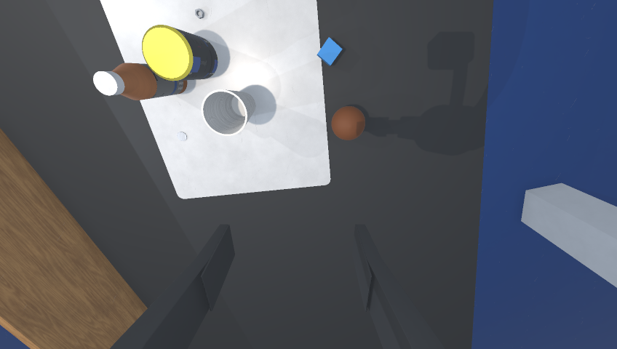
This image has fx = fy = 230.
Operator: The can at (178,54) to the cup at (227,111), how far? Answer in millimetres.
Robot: Somewhere around 127 millimetres.
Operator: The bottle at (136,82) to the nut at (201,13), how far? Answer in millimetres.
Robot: Somewhere around 177 millimetres.
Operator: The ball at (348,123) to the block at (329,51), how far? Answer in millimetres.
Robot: Somewhere around 130 millimetres.
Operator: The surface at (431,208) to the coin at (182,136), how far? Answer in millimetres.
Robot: Somewhere around 614 millimetres.
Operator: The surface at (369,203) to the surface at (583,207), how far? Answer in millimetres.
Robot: Somewhere around 1223 millimetres.
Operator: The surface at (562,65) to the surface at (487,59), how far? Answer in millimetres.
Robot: Somewhere around 993 millimetres.
